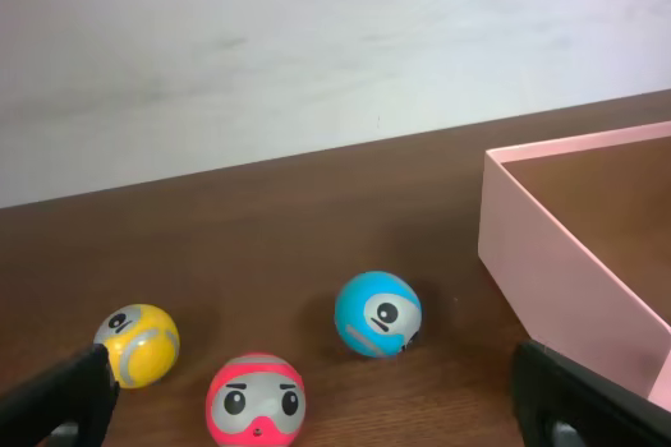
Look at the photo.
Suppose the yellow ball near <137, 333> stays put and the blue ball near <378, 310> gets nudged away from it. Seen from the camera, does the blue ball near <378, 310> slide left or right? right
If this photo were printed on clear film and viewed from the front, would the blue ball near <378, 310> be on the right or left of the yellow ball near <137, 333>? right
